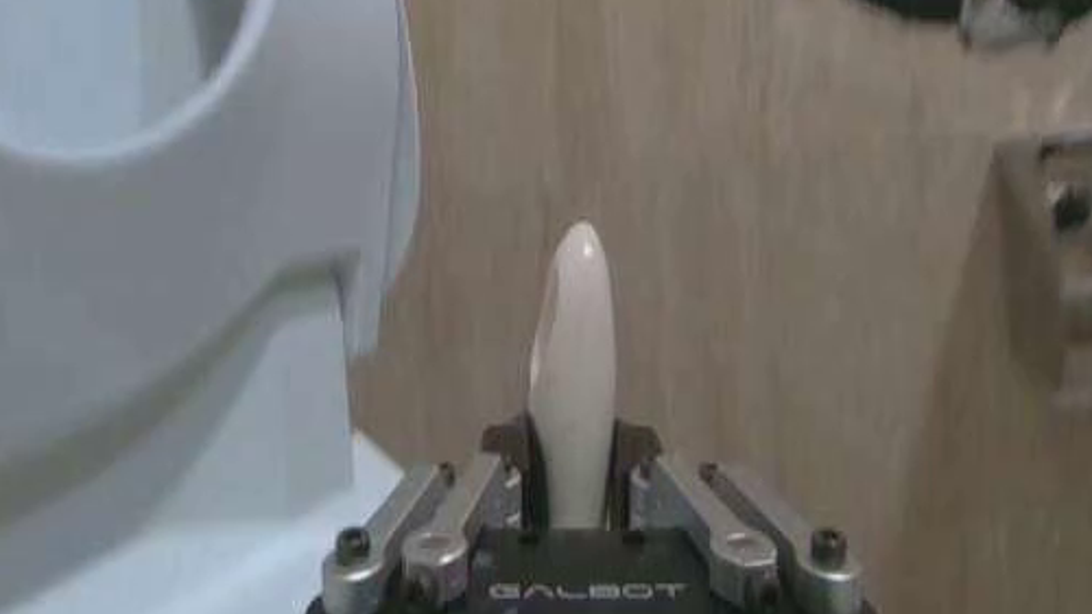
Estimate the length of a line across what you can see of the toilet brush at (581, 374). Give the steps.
Physical span ≈ 2.4 cm
Edges: (530, 372), (617, 376)
Span in the image = √((617 - 530)² + (376 - 372)²) = 87 px
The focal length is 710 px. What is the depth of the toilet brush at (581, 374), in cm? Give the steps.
Distance = focal length × physical span / span in the image = 710 × 2.4 / 87 = 19.6 cm
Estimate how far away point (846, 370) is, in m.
0.56
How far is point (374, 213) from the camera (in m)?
0.35
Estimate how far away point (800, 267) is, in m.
0.57
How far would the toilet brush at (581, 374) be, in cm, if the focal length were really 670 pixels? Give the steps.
Distance = focal length × physical span / span in the image = 670 × 2.4 / 87 = 18.5 cm
